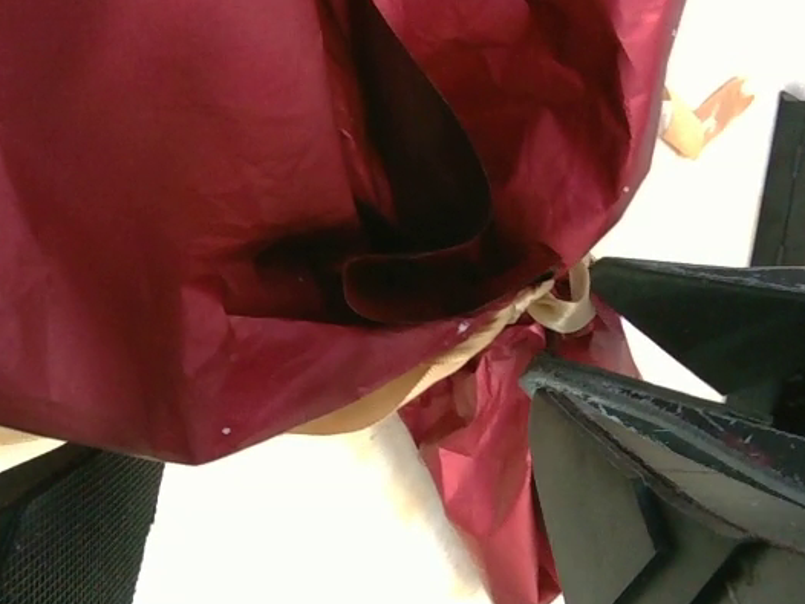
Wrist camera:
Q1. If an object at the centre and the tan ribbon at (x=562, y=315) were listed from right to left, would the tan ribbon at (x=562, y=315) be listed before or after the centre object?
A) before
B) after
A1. A) before

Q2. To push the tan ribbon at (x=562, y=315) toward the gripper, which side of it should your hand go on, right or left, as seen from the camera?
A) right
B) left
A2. A) right

